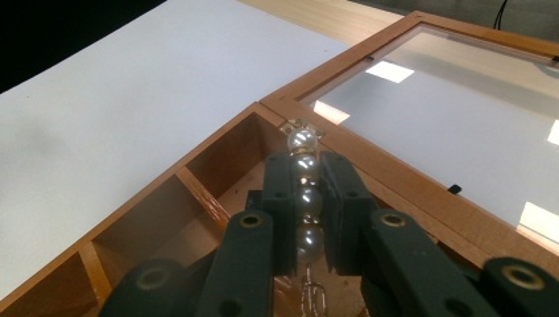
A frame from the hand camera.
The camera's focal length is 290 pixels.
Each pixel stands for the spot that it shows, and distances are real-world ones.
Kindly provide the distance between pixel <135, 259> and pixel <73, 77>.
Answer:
30.3 centimeters.
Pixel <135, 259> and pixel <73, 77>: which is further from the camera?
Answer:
Pixel <73, 77>.
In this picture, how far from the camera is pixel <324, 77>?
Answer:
20.6 centimeters.
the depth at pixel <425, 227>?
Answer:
12.1 centimeters.
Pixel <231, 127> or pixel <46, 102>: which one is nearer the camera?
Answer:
Pixel <231, 127>.
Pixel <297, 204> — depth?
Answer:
9.0 centimeters.
